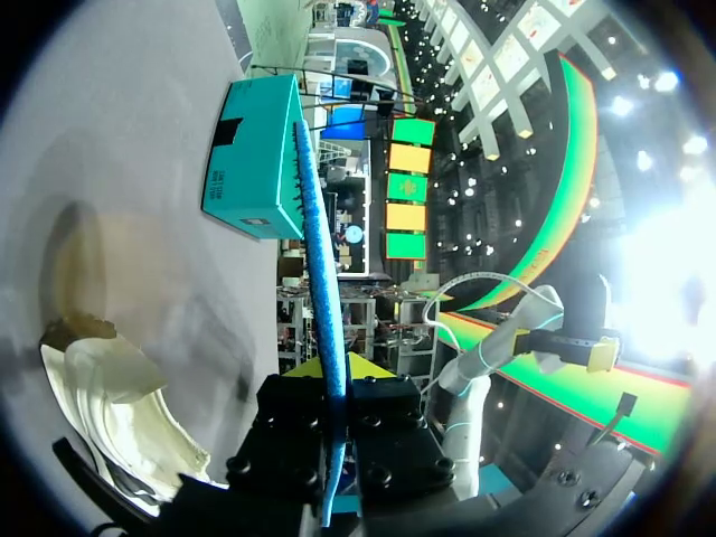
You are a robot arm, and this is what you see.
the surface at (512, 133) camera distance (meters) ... 3.6
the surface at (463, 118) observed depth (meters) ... 5.0
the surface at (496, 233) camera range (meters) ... 4.7
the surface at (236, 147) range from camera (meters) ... 0.3
